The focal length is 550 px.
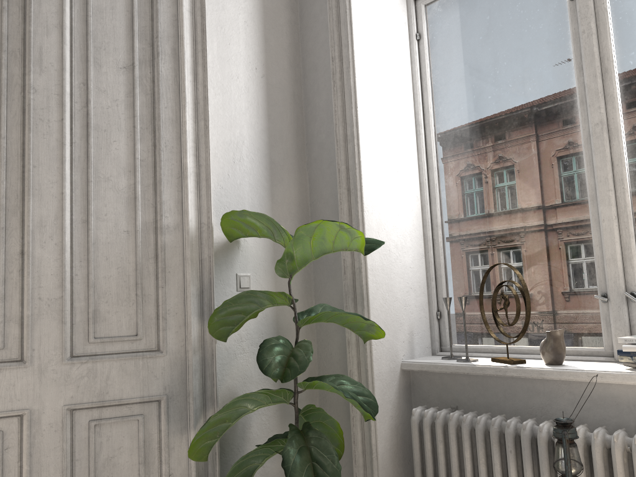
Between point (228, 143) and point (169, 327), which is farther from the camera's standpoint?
point (228, 143)

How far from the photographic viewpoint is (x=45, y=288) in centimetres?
210

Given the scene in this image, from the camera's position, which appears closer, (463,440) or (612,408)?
(612,408)

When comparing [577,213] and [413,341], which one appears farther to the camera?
[413,341]

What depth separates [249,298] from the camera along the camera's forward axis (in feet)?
7.24

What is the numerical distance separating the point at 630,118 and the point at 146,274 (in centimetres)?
206

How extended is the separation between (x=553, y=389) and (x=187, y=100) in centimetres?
191

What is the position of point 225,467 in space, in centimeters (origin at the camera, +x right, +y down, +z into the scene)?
(-39, 94, 231)

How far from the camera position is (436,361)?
2.54 m

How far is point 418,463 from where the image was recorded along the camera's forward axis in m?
2.39

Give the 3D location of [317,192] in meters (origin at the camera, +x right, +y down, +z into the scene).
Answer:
(0.00, -0.26, 2.78)

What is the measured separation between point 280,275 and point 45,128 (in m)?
1.09

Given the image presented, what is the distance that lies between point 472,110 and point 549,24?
0.50 meters

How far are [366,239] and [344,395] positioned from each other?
573 millimetres

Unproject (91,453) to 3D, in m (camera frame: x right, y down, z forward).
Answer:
(-0.86, 0.80, 2.09)

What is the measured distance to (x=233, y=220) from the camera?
7.65 feet

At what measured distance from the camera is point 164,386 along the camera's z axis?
221 centimetres

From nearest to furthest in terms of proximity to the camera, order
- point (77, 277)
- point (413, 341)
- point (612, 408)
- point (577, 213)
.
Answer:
point (612, 408) → point (77, 277) → point (577, 213) → point (413, 341)

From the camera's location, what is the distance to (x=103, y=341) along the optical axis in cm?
216

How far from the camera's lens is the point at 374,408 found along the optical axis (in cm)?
210

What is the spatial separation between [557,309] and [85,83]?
87.0 inches

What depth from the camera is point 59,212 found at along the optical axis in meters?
2.15

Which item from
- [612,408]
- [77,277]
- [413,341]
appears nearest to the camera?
[612,408]
